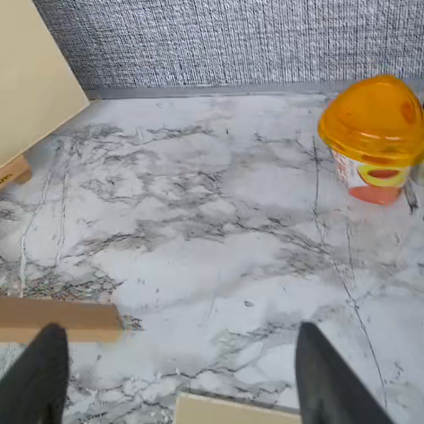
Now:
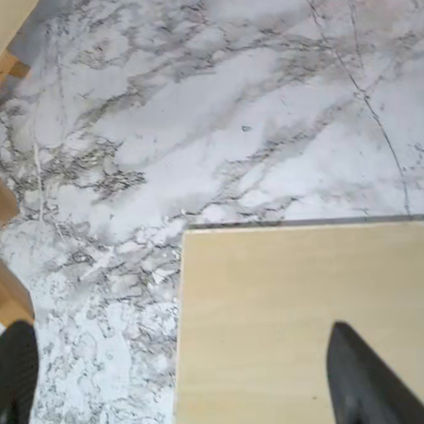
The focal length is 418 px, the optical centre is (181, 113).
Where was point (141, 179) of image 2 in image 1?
[137, 325]
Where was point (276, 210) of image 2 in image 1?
[270, 393]
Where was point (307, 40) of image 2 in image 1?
[309, 240]
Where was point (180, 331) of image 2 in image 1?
out of view
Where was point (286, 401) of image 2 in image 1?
out of view
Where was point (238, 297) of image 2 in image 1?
out of view
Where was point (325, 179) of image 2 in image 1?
hidden
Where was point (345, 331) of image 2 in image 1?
on the gripper
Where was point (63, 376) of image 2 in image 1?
out of view
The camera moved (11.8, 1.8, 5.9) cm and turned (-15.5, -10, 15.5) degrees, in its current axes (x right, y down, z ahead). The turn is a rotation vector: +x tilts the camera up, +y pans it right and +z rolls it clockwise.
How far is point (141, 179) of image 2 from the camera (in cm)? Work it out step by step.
Match in image 1: (137, 325)
Lens distortion: small, but non-square pixels can throw off triangulation
Estimated depth ≈ 43.1 cm
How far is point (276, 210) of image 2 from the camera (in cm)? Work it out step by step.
Match in image 1: (270, 393)
Lens distortion: small, but non-square pixels can throw off triangulation
Estimated depth ≈ 34.0 cm
